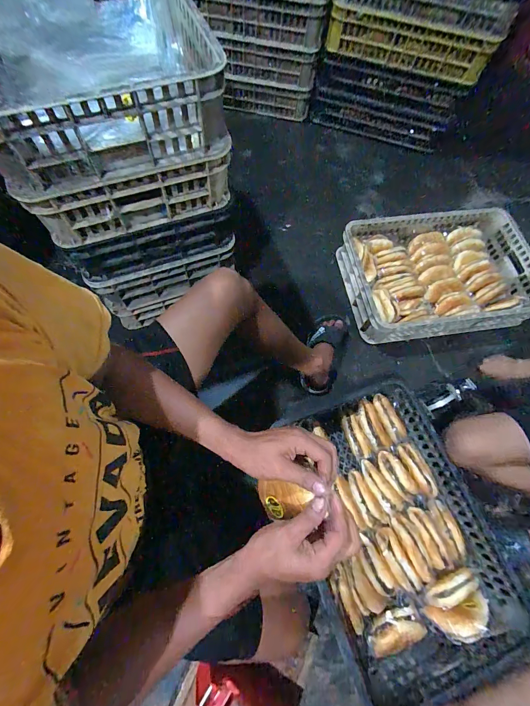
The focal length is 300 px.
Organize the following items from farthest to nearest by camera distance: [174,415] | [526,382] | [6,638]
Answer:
[526,382], [174,415], [6,638]

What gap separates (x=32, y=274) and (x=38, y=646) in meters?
0.28

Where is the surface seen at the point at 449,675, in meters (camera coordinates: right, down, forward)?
(0.395, 0.697, 0.686)

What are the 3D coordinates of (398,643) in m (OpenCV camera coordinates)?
(0.296, 0.656, 0.709)

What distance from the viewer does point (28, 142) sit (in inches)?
17.36

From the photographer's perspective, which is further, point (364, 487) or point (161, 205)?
point (364, 487)

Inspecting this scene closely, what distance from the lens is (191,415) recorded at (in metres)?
0.40

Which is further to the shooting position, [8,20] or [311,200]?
[311,200]

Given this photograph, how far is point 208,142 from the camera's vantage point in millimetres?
564

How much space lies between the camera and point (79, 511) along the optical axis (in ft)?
0.84

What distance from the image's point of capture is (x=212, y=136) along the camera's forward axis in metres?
0.55

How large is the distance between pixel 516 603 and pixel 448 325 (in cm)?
72.3

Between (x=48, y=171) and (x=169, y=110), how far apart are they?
229 millimetres

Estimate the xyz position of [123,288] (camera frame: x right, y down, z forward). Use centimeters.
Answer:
(-39.0, -17.8, 79.6)

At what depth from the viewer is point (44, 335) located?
23.4 centimetres

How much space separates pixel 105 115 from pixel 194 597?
0.69m

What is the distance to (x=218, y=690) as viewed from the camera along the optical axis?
0.54 meters

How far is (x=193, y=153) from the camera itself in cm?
55.9

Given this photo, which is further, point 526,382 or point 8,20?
point 526,382

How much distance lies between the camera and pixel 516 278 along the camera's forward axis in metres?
1.10

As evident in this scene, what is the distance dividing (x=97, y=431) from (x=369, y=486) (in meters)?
0.72

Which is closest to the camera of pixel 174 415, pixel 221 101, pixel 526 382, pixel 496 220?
pixel 174 415
